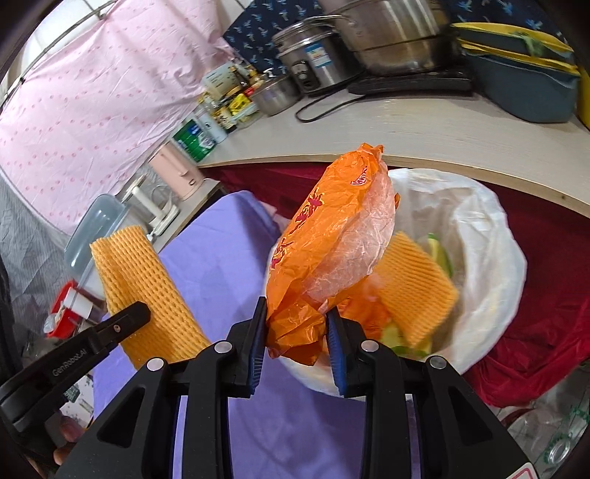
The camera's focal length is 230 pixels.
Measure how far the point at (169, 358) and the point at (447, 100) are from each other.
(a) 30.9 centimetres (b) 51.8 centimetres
b
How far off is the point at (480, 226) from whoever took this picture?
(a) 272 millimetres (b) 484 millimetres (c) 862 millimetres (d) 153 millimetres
d
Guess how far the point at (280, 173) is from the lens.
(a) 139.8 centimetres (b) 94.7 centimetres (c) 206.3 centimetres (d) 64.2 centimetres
d
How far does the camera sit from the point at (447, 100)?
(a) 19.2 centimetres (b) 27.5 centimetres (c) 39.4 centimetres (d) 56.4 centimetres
b
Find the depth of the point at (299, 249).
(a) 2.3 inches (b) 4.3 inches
b
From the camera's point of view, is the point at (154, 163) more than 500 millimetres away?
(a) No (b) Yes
b
